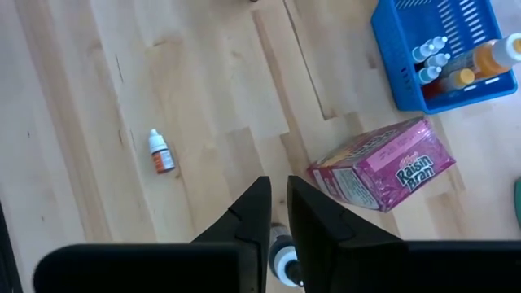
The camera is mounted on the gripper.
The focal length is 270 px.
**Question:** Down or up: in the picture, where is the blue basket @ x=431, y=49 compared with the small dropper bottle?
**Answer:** up

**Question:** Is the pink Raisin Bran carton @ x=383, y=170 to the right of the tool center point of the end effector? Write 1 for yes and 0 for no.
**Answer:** 1

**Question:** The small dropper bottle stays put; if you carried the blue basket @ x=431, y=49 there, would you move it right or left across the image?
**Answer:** left

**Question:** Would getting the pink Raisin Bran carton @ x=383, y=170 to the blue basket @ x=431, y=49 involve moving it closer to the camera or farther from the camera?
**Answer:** farther

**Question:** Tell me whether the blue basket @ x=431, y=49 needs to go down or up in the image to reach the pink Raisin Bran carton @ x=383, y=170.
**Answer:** down

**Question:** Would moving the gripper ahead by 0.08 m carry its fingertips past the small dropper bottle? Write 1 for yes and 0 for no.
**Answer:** 0

